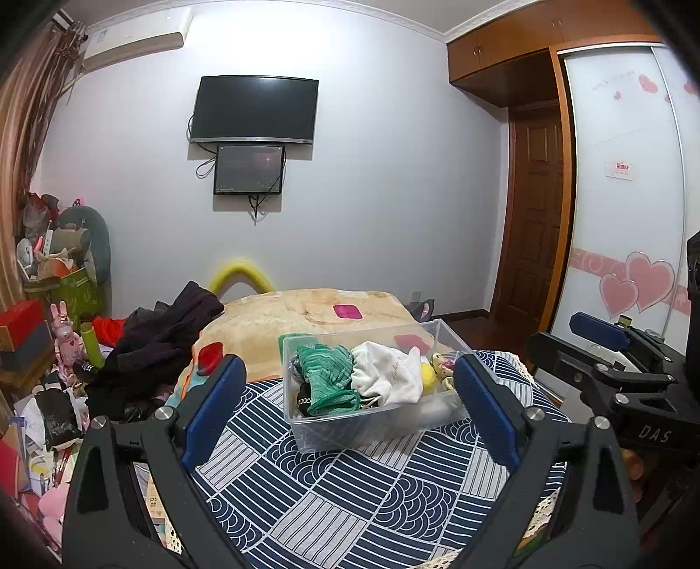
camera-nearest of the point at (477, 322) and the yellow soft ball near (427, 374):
yellow soft ball near (427, 374)
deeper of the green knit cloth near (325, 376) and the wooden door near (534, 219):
wooden door
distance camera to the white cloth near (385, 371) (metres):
0.31
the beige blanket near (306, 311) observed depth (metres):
0.85
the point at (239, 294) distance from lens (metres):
1.56
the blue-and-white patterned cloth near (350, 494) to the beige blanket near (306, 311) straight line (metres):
0.66
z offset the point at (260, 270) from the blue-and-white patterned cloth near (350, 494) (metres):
1.36
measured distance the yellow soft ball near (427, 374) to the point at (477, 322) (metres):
2.22
